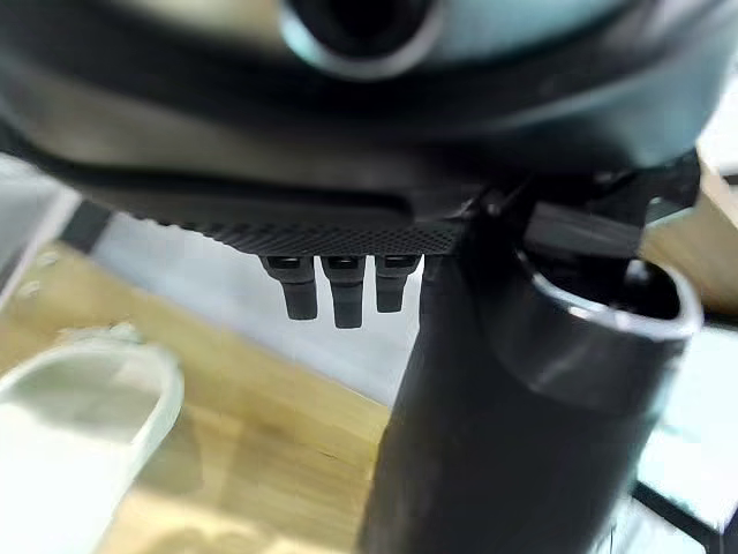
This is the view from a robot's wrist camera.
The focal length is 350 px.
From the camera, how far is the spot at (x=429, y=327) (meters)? roughly 0.074 meters
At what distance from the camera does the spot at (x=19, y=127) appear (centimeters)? roughly 4.8 centimeters
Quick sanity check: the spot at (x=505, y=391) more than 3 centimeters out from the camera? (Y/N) Y
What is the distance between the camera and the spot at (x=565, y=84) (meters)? roughly 0.047 meters
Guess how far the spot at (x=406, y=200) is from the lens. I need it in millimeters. roughly 63 millimeters
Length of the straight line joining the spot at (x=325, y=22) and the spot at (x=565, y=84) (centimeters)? roughly 3.2 centimeters
